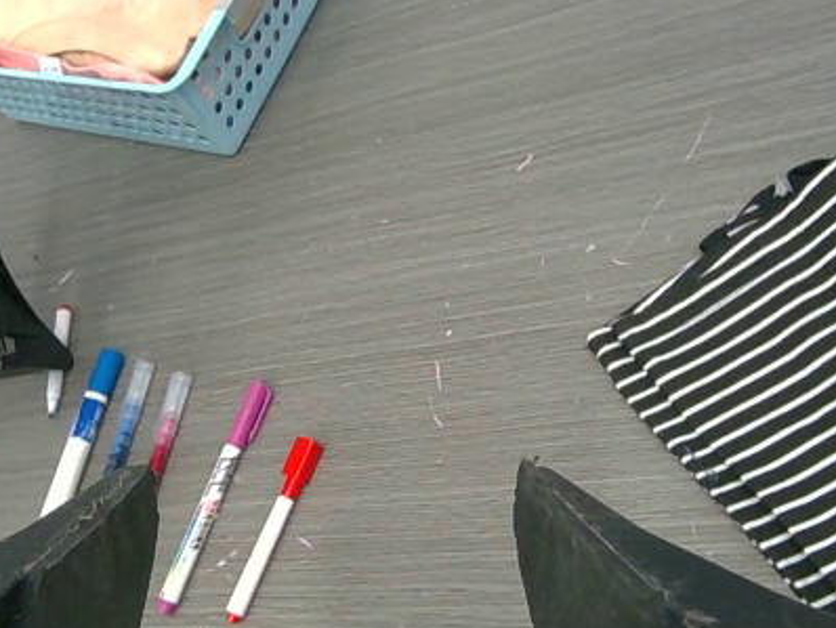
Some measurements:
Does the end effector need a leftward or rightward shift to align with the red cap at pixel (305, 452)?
left

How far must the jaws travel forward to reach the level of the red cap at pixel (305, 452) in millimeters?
173

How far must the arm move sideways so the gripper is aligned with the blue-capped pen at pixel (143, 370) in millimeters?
123 left

